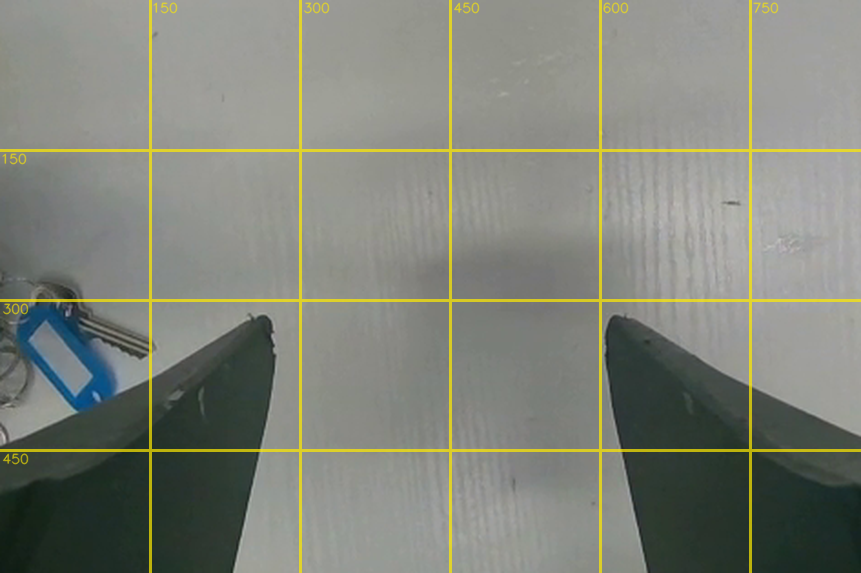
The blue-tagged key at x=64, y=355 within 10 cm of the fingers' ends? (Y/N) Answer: N
